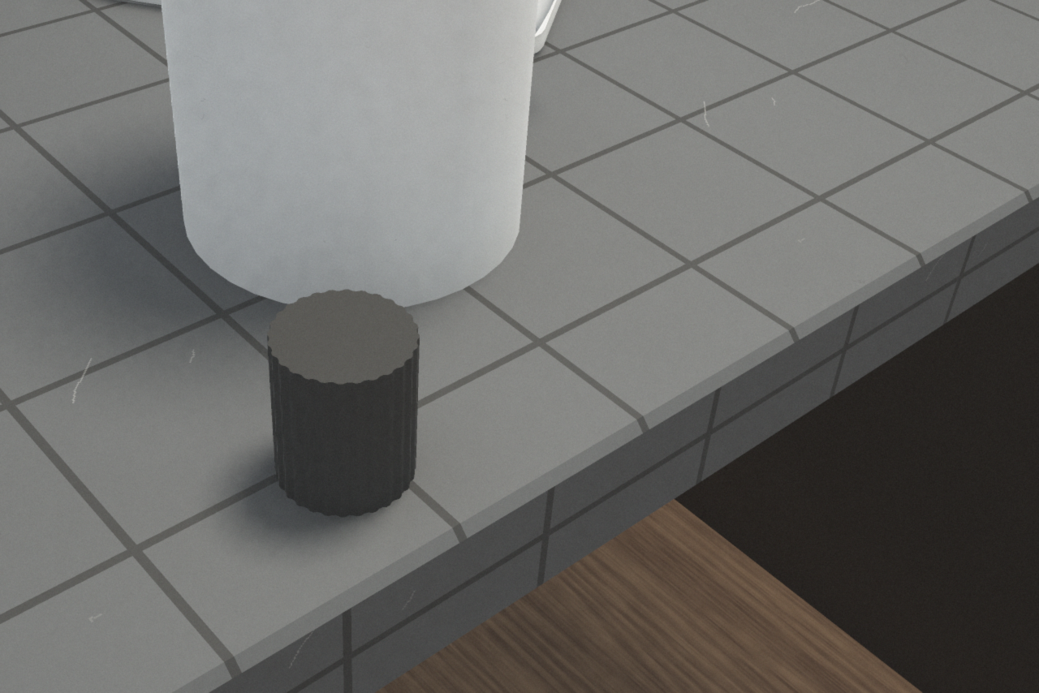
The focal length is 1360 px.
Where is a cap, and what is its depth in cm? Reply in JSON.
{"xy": [344, 401], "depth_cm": 21.3}
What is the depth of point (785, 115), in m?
0.35
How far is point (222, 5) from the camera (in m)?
0.24
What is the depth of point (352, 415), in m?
0.21
